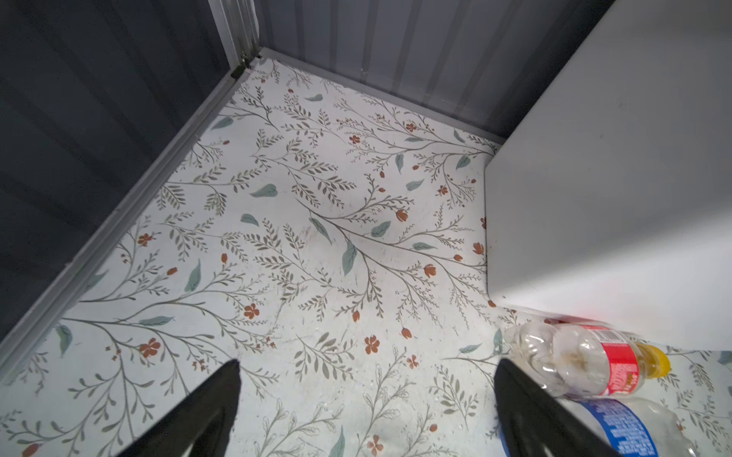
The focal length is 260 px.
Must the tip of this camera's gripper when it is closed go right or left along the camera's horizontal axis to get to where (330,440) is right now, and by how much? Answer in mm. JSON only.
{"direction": "left", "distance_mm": 31}

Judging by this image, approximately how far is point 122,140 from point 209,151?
0.317 ft

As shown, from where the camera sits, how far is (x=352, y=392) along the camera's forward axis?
0.815 feet

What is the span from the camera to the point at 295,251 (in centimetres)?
29.5

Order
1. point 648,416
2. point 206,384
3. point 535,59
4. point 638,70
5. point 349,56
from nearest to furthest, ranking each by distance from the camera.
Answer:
1. point 206,384
2. point 638,70
3. point 648,416
4. point 535,59
5. point 349,56

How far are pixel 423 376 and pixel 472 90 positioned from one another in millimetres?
388

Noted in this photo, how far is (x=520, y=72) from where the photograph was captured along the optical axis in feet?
1.19

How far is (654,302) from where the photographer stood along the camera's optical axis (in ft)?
0.66

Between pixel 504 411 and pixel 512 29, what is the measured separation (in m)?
0.40

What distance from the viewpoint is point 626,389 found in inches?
9.26

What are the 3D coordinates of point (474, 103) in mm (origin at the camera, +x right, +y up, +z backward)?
(177, 192, -420)

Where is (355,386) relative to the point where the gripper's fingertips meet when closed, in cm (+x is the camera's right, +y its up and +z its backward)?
(-0.9, -9.3, -15.7)

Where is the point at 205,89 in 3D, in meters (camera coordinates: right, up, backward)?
(-0.258, 0.209, -0.412)

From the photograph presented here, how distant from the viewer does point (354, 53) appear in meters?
0.41

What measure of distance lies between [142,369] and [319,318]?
16.1 centimetres

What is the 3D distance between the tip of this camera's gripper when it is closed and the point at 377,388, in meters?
0.19

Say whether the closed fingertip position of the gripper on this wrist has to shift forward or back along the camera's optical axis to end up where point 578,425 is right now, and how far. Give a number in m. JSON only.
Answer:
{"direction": "back", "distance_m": 0.030}

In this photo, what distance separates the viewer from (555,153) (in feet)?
0.78

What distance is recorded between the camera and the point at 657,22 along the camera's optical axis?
167 mm

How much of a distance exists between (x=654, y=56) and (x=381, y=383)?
313 mm

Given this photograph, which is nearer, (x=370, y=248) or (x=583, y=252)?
(x=583, y=252)

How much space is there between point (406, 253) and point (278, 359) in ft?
0.57

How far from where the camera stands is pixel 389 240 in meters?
0.32

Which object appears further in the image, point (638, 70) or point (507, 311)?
point (507, 311)

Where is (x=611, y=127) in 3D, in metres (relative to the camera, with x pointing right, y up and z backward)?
(0.177, 0.069, -0.185)

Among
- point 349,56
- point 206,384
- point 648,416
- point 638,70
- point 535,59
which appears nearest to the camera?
point 206,384
